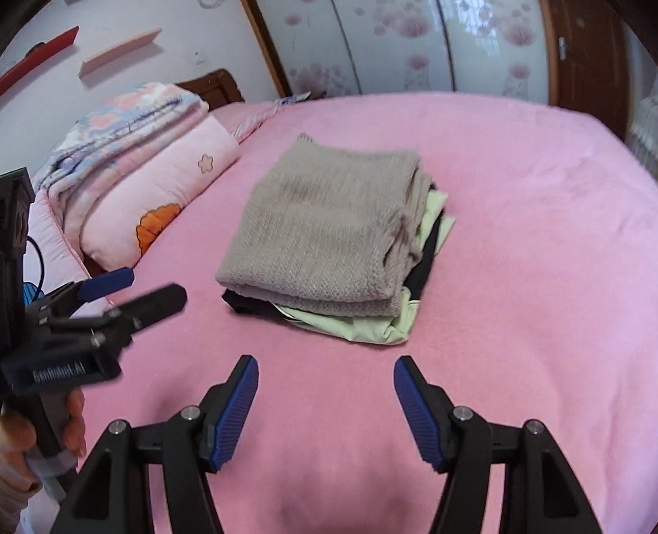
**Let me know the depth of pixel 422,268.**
0.315m, roughly.

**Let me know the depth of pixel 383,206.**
0.315m, roughly.

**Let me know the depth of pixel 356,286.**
0.274m, roughly.

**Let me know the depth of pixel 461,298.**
0.301m, roughly.

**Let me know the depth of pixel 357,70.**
1.608m, roughly.

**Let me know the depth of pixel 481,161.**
0.514m, roughly.

